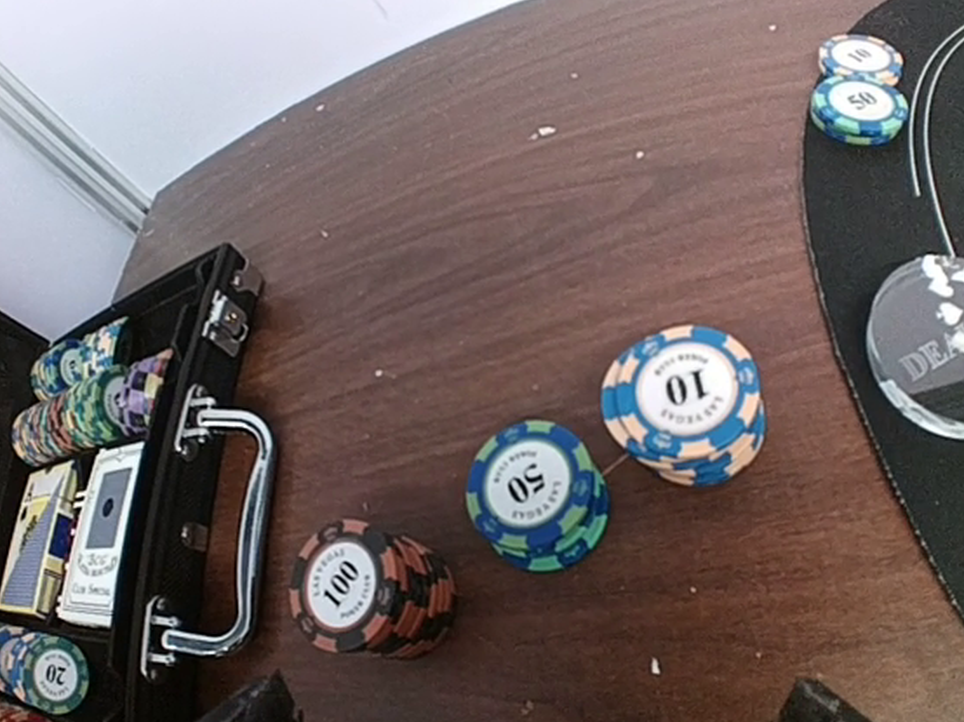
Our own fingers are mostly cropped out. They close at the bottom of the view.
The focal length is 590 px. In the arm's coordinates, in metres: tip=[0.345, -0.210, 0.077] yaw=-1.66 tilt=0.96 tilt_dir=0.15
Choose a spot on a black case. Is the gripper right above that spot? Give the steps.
Black case: pixel (127, 714)
Where the gripper would land: (612, 714)
Offset right in the picture ≈ -0.174 m
Offset up in the picture ≈ -0.019 m
Picture right, in the arm's axes = (cos(yaw), sin(yaw)) = (cos(-1.66), sin(-1.66)) = (-0.089, -0.996)
Picture up, in the arm's axes = (-sin(yaw), cos(yaw)) = (0.996, -0.089)
Move = offset right × picture right + offset up × picture up = -0.174 × (-0.089, -0.996) + (-0.019) × (0.996, -0.089) = (-0.003, 0.175) m
Target = tip + move = (0.345, -0.210) + (-0.003, 0.175) = (0.342, -0.035) m
Distance to move = √((-0.003)² + 0.175²) = 0.175 m
Lined up (within 0.02 m)? 0.175 ≥ 0.02, so no
